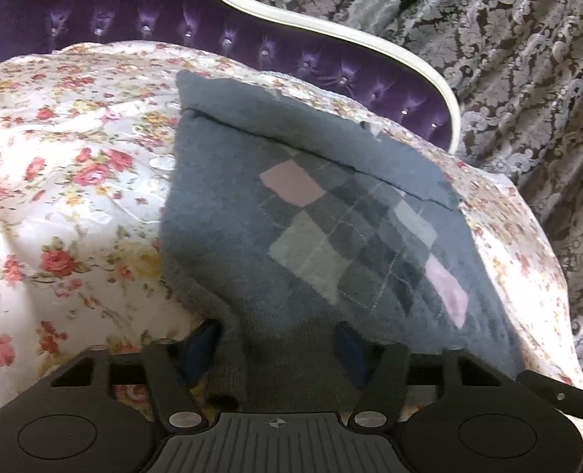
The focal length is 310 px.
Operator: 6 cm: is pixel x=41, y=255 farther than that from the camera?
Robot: Yes
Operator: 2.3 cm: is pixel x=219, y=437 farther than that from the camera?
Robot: Yes
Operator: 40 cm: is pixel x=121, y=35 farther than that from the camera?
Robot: Yes
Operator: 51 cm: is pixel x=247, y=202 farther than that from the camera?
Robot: No
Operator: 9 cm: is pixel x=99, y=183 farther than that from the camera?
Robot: Yes
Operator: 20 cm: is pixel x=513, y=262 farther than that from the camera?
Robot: Yes
